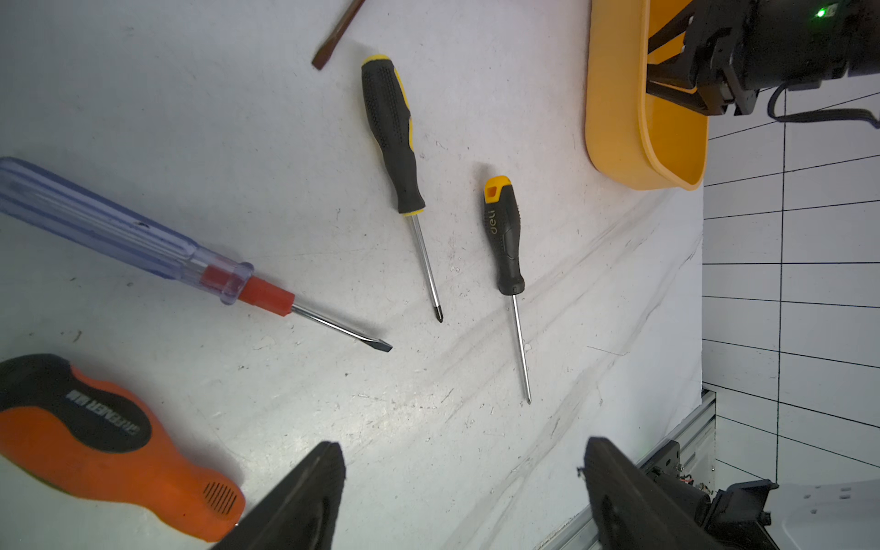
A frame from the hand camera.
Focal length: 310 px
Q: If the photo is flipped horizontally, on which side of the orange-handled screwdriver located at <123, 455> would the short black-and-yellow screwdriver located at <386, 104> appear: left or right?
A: left
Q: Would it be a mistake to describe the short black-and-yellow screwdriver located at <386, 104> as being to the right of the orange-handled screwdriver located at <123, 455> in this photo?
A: no
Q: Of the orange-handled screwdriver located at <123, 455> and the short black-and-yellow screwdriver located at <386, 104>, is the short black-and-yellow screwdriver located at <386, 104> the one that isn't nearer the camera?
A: yes
